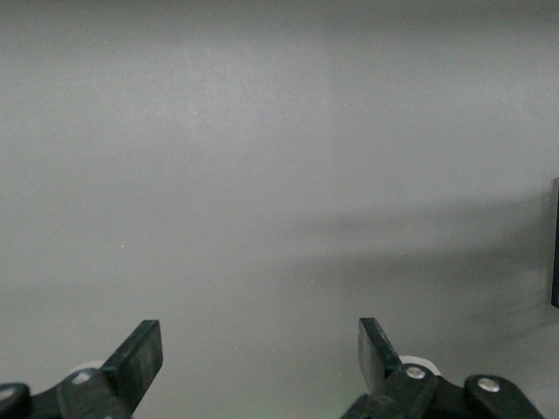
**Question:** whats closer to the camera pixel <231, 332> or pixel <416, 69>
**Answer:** pixel <416, 69>

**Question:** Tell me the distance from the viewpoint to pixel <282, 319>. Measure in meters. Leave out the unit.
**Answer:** 0.581

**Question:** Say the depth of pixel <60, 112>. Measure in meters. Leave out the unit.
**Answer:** 0.517

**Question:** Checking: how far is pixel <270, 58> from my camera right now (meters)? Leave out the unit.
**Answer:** 0.500

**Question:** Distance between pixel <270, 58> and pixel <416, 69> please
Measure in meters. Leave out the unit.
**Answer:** 0.218

